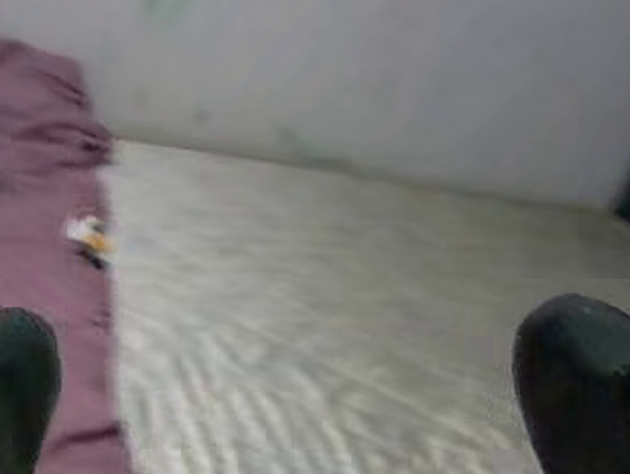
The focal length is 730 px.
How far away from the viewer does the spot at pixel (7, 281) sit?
0.762 m
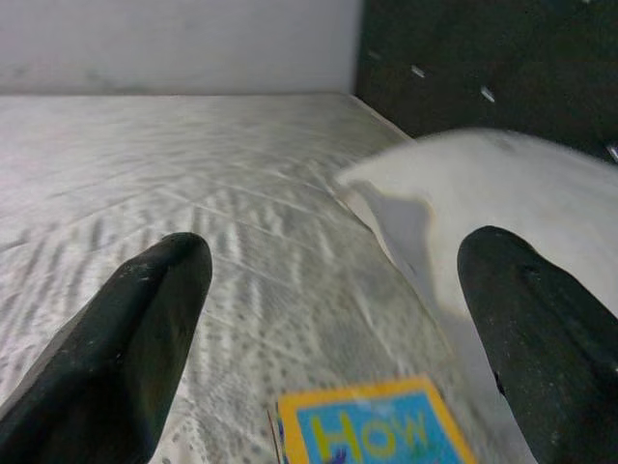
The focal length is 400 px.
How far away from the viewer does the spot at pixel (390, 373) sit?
0.424 m
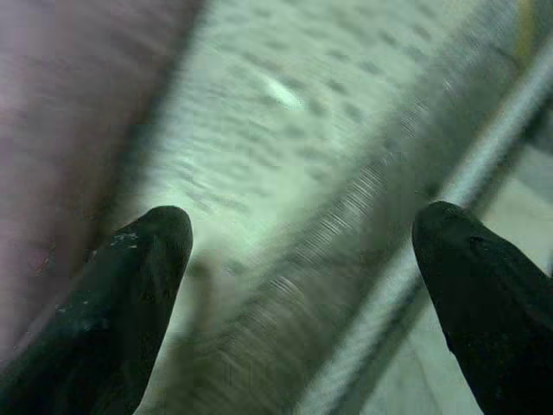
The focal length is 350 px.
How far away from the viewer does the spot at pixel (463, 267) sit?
0.074 m
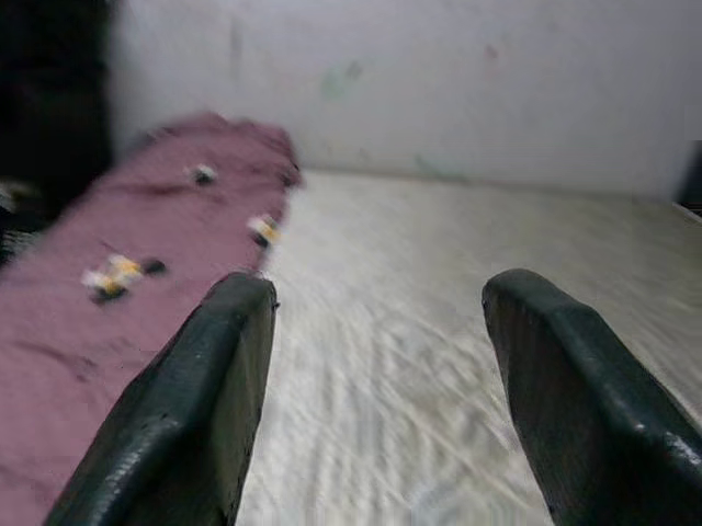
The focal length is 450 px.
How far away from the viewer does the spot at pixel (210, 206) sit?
1.040 m
